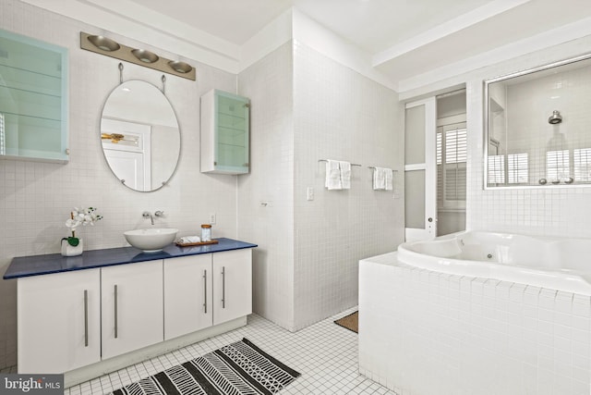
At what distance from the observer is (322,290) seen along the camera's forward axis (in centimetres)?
265

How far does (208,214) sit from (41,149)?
4.32 feet

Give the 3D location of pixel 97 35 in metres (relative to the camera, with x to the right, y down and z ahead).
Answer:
(-1.48, -1.21, 2.20)

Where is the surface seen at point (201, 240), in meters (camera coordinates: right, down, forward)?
(-0.81, 0.37, 2.54)

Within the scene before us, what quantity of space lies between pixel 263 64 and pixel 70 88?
152 cm

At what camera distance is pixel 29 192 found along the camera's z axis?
195 cm

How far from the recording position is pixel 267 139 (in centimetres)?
269

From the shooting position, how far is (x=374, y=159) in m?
3.20

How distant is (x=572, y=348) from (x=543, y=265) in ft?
4.83

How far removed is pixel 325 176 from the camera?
2668mm

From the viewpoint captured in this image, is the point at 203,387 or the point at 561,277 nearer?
the point at 561,277

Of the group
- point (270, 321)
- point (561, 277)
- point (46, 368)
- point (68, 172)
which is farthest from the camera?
point (270, 321)

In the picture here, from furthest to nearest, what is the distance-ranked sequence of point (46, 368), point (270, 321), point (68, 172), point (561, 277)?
1. point (270, 321)
2. point (68, 172)
3. point (46, 368)
4. point (561, 277)

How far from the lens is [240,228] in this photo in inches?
118

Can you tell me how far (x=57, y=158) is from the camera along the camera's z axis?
6.19ft

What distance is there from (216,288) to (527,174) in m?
2.86

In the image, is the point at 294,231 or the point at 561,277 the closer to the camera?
the point at 561,277

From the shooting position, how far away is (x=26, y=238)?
1951mm

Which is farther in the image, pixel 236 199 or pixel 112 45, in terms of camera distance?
pixel 236 199

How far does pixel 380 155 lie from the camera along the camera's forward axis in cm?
328

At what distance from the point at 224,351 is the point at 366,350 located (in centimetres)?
99

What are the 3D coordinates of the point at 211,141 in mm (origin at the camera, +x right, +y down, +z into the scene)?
(-758, -497, 2645)

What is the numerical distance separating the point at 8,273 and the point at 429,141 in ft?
12.2
